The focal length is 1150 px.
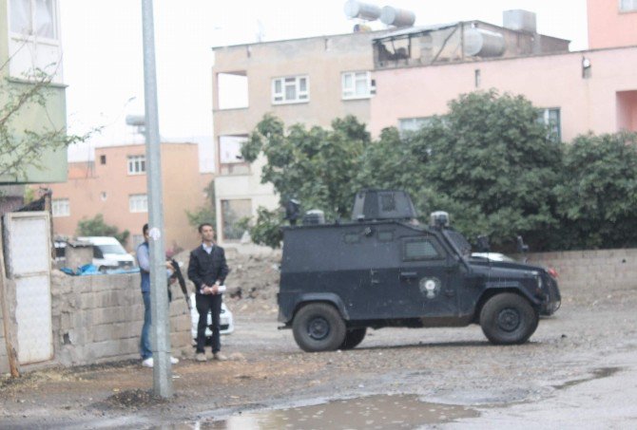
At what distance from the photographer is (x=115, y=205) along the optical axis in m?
75.2

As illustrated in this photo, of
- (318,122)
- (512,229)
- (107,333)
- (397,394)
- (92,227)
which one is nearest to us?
(397,394)

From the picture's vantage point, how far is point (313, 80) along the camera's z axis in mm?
55219

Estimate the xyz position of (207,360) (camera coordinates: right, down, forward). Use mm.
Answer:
(-1576, 2070, 16391)

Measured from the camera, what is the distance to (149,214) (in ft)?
40.1

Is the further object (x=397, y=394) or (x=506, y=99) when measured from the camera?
(x=506, y=99)

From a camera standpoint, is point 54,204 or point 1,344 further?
point 54,204

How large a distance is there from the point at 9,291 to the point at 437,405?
223 inches

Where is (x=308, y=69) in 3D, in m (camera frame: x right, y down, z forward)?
(-0.48, -6.98, 55.28)

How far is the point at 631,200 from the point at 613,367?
58.8 ft

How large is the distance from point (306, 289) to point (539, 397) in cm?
713

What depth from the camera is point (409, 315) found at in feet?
59.5

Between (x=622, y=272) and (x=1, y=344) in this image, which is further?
(x=622, y=272)

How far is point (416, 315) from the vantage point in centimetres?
1809

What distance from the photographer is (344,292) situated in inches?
725

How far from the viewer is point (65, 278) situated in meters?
15.1

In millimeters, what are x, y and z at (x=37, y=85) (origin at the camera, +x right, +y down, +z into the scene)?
(-3002, -1382, 12305)

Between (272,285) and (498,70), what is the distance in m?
10.1

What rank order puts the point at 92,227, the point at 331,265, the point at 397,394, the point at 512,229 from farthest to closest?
the point at 92,227 > the point at 512,229 > the point at 331,265 > the point at 397,394

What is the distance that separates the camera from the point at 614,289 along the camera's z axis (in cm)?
3247

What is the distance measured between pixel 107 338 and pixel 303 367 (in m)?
2.70

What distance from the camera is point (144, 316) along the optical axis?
15.6 metres

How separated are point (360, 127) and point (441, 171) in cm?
561
